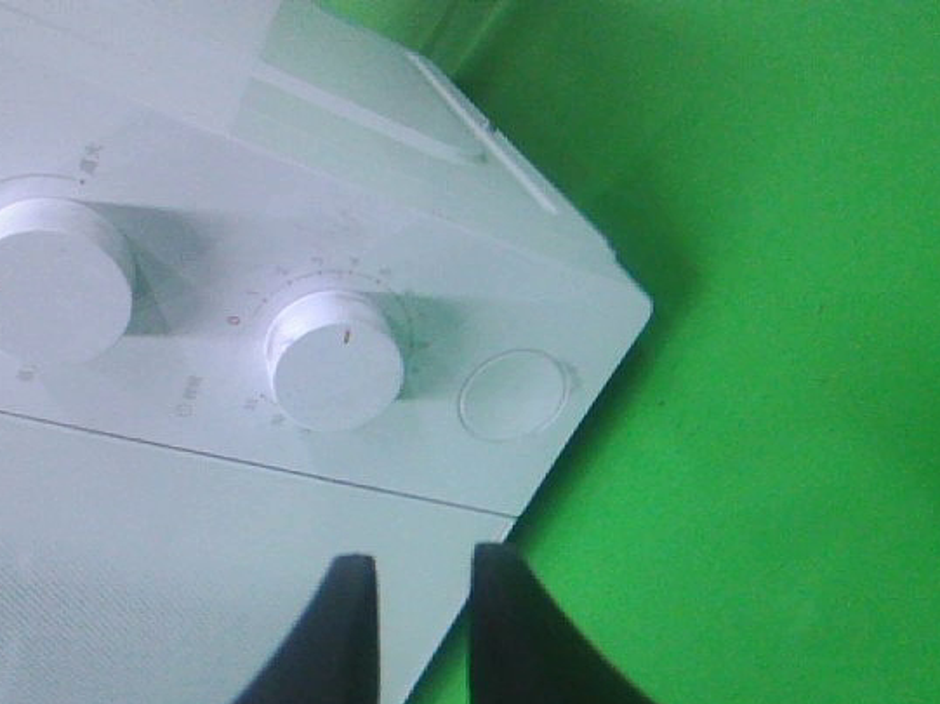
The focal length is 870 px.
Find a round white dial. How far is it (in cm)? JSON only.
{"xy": [47, 294], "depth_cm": 20.6}
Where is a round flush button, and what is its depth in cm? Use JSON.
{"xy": [515, 391], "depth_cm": 26.8}
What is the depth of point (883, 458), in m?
0.21
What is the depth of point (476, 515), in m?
0.30
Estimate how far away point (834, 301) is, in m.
0.24
